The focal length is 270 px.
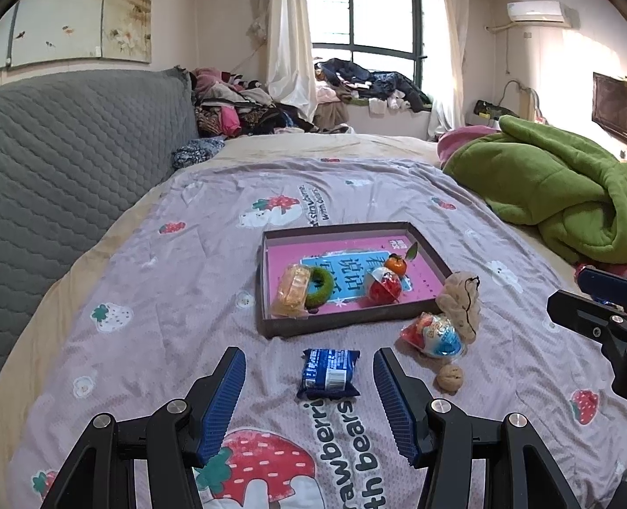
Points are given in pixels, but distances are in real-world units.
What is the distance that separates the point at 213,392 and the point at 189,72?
6.741 ft

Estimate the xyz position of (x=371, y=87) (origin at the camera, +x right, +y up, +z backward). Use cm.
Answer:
(61.5, 183.1, -251.3)

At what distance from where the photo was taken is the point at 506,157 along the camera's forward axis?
64.3cm

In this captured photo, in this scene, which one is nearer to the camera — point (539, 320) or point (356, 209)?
point (539, 320)

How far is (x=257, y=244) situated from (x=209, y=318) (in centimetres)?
20.2

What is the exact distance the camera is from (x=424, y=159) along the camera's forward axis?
1149mm

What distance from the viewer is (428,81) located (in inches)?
106.25

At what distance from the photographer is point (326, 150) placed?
1228mm

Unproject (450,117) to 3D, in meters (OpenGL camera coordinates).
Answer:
(1.428, 1.484, -2.372)

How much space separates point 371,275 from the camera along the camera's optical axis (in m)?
0.38

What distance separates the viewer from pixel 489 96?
2.37 meters

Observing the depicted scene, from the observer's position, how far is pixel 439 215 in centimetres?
63.1

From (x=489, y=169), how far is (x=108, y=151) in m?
1.25

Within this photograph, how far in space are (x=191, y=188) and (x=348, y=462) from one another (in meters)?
0.83

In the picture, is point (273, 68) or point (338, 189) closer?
point (338, 189)

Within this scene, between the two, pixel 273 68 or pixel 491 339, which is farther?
pixel 273 68

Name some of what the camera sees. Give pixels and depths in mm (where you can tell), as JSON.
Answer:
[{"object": "blue snack packet", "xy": [328, 372], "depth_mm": 275}, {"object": "walnut", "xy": [450, 378], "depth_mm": 253}, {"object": "red egg toy", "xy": [385, 284], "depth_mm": 360}, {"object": "grey quilted headboard", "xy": [51, 156]}, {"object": "blue egg toy", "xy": [438, 338], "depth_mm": 280}, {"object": "green ring", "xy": [319, 285]}]

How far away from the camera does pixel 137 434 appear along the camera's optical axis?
5.7cm
